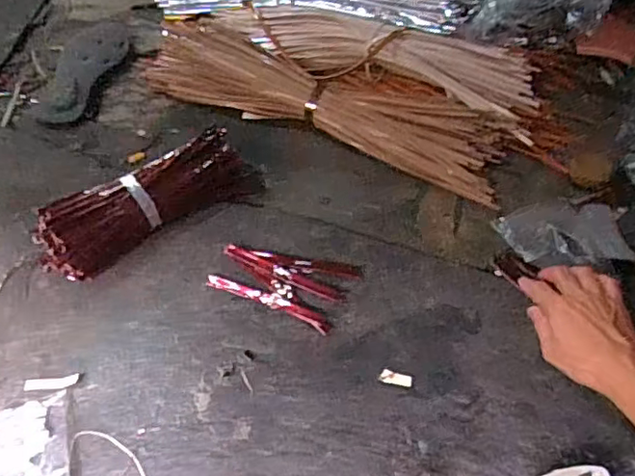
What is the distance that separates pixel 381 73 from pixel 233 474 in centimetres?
57.5

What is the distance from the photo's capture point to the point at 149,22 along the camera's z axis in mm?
1016

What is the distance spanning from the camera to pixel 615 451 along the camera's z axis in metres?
0.585

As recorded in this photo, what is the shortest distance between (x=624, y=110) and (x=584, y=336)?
0.460 metres

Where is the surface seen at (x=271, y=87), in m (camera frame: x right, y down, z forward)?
(-0.068, -0.221, 0.865)

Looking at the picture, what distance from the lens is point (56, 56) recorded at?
0.919 meters

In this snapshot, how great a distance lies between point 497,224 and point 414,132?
173 millimetres

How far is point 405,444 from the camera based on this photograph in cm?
59.6

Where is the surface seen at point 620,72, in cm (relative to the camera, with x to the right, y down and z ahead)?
(46.2, -25.3, 90.4)

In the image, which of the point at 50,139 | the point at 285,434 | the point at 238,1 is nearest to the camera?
the point at 285,434

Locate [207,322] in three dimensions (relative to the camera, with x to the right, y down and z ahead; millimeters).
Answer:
(-122, 93, 656)

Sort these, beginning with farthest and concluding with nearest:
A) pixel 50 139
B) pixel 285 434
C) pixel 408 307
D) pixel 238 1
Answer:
pixel 238 1, pixel 50 139, pixel 408 307, pixel 285 434

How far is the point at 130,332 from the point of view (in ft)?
2.129

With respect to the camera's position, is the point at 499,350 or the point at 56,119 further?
the point at 56,119

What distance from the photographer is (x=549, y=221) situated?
748 mm

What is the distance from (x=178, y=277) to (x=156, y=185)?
115mm

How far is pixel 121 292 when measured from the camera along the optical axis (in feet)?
2.202

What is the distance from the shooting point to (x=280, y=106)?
867 mm

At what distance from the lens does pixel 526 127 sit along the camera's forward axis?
2.831 ft

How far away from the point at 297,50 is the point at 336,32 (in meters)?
0.065

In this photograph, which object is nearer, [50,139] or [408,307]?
[408,307]

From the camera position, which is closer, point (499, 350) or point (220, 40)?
point (499, 350)

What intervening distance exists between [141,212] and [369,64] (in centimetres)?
39.4
